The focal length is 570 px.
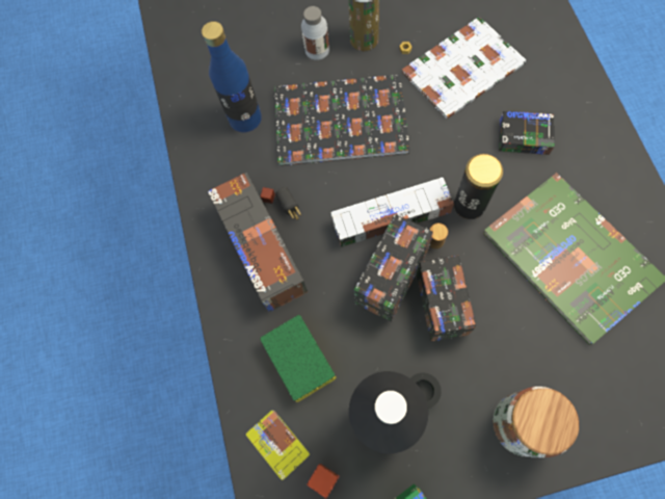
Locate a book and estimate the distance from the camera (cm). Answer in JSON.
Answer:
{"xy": [341, 120], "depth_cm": 100.8}

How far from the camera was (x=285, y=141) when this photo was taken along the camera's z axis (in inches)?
39.38

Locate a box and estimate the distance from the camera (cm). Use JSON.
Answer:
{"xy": [526, 133], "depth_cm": 95.9}

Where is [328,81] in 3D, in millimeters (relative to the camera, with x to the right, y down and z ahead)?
(-7, -305, 1036)

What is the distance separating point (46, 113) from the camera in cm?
202.0

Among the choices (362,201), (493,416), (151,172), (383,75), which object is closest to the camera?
(493,416)

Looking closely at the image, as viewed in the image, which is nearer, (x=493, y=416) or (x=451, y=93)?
(x=493, y=416)

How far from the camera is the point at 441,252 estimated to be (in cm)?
93.0

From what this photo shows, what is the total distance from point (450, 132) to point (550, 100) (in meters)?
0.19

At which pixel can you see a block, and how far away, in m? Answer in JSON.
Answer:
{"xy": [323, 480], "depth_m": 0.798}

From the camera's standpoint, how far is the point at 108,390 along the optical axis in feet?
5.54

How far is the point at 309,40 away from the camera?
3.340ft

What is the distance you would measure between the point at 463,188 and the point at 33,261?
1521 millimetres

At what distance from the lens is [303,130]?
1006 mm

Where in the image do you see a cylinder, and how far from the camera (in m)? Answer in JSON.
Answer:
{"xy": [437, 236], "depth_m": 0.893}

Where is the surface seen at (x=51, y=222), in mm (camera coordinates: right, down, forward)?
(-926, -87, 1879)

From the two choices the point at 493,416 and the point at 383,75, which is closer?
the point at 493,416

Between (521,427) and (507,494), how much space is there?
14.5 cm

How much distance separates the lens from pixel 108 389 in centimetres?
169.0

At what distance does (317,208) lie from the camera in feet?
3.18

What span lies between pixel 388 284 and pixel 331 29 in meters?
0.54
